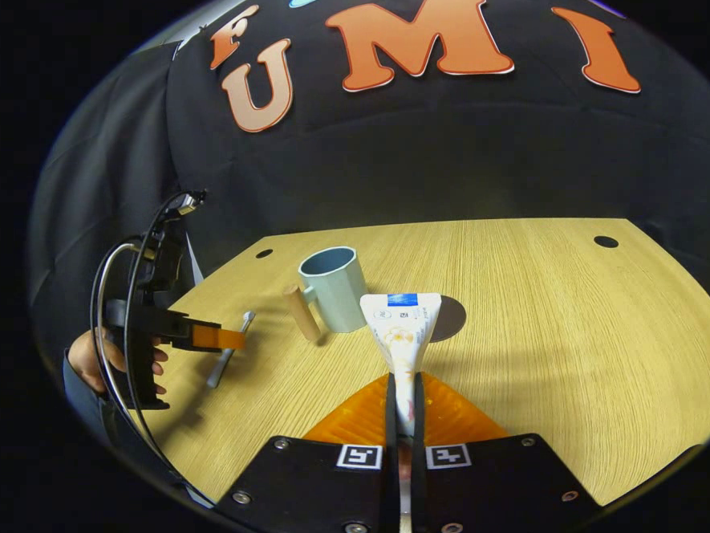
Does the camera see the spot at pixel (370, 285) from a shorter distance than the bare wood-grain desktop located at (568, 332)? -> No.
